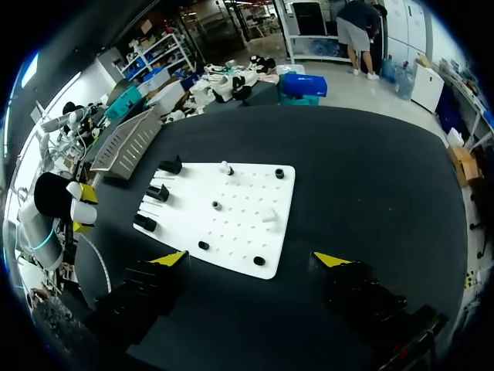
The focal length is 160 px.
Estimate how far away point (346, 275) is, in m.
0.061
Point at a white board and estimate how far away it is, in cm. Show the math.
Position in the image: (247, 186)
Endpoints: (202, 260), (226, 162)
Size in pixels = sqrt((226 - 202)^2 + (260 - 162)^2) = 101 px
True size: about 14.3 cm
Depth = focal length * true size / size in pixels = 160 * 14.3 / 101 = 22.7 cm
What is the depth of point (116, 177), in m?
0.393
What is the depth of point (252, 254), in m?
0.191
